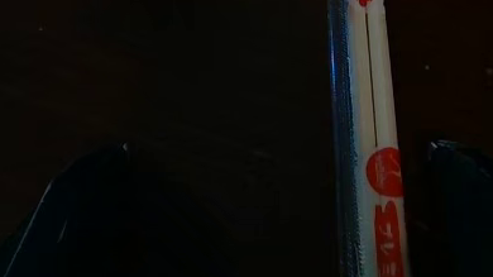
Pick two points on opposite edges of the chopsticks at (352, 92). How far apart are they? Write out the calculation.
Actual span ≈ 1.3 cm
Opposite edges: (331, 95), (392, 88)
Span in the image = √((392 − 331)² + (95 − 88)²) = 61 px
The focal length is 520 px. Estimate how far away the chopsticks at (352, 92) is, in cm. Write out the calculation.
Depth = focal length × actual span ÷ span in the image = 520 × 1.3 ÷ 61 = 11.1 cm
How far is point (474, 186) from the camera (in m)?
0.093
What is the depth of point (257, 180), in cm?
10.6
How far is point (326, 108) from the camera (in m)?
0.112
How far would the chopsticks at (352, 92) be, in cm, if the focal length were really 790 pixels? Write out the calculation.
Depth = focal length × actual span ÷ span in the image = 790 × 1.3 ÷ 61 = 16.8 cm
